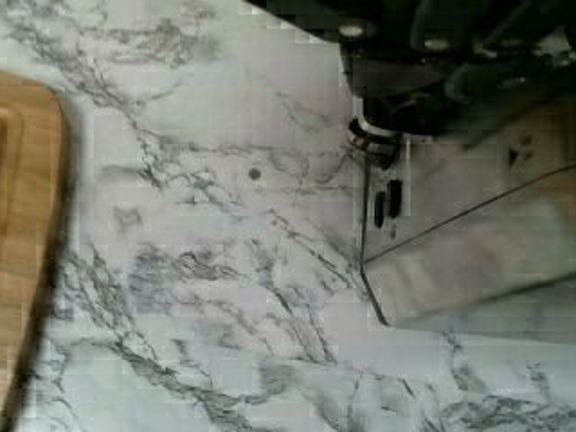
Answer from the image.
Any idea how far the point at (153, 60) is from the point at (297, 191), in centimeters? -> I get 10.0 centimeters.
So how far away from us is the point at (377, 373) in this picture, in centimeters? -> Around 26.7 centimeters.
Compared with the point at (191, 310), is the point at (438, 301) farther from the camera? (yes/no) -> no
